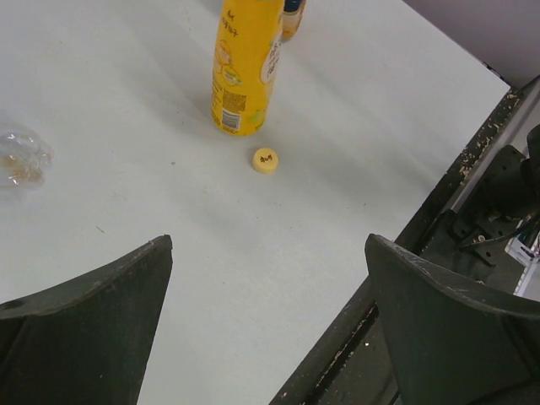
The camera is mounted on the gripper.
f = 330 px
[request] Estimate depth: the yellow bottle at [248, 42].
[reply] 291 mm
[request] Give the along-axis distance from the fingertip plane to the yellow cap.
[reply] 214 mm
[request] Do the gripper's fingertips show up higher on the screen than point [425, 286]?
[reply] yes
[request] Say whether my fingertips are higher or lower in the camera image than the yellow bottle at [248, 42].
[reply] lower
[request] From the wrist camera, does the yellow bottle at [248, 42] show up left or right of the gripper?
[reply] left
